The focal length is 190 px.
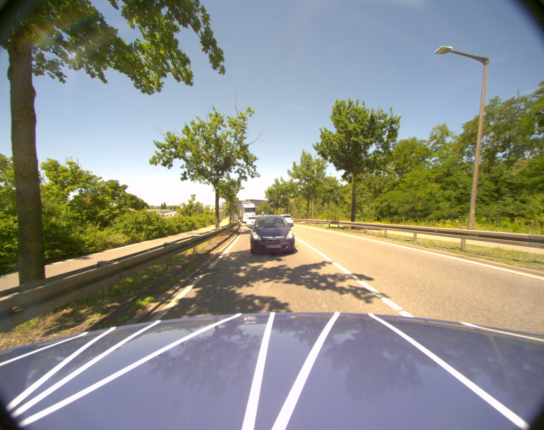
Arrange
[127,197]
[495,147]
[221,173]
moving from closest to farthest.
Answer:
[221,173], [127,197], [495,147]

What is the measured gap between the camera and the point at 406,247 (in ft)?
26.2

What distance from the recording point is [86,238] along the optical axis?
7.13m

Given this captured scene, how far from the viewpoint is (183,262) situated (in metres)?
6.35

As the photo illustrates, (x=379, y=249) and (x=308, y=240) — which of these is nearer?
(x=379, y=249)

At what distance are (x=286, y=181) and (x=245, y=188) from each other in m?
8.27

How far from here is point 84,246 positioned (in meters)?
6.65

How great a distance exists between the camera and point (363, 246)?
877 centimetres

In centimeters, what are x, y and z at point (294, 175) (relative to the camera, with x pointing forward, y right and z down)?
(2760, 316, -607)

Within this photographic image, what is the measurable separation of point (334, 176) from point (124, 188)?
167 ft

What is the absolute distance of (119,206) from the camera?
17.4 metres

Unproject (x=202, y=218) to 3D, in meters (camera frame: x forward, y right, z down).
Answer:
(23.01, -8.51, 0.21)

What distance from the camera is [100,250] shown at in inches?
288

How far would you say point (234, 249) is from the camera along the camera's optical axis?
29.8 feet

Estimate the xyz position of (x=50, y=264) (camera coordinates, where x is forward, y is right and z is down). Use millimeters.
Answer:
(5647, -6570, 1405)

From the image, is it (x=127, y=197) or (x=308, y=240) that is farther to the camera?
(x=127, y=197)

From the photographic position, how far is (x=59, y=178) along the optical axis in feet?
28.0

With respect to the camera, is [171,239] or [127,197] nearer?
[171,239]

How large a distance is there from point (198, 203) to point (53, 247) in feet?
81.2

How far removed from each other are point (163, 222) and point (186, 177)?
10.9 feet

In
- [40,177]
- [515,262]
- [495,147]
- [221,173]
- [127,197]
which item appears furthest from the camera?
[495,147]

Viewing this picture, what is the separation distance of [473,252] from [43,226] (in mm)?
13887

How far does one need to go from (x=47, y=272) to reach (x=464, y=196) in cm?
2743
